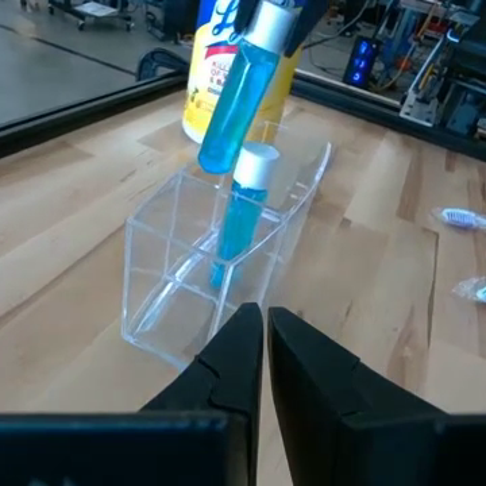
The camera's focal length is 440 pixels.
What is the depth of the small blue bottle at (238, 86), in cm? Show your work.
True size ≈ 2.1 cm
Edges: (225, 81), (263, 96)
Apparent size = √((263 − 225)² + (96 − 81)²) = 41 px
Depth = focal length × true size ÷ apparent size = 440 × 2.1 ÷ 41 = 22.5 cm
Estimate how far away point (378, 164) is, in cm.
52.7
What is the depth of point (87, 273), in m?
0.276
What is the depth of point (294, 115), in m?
0.612
